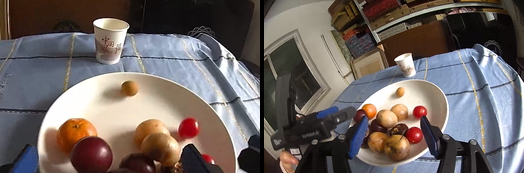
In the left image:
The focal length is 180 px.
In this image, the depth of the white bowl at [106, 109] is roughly 275 mm.
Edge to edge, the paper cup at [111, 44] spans 61 mm.
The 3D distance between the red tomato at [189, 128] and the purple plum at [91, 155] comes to 141 mm.
